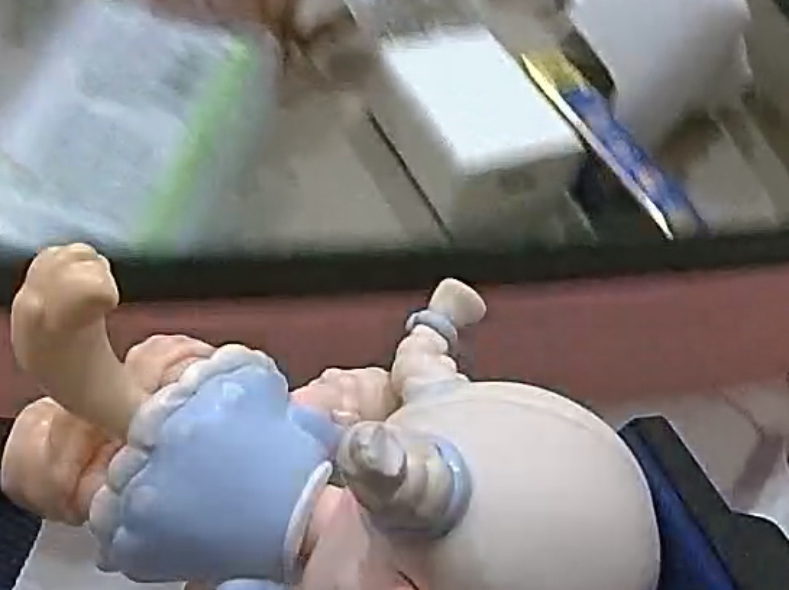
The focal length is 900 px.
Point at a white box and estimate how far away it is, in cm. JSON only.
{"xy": [469, 125], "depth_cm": 22.2}
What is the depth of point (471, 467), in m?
0.084
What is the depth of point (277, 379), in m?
0.102
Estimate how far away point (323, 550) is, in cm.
8.9
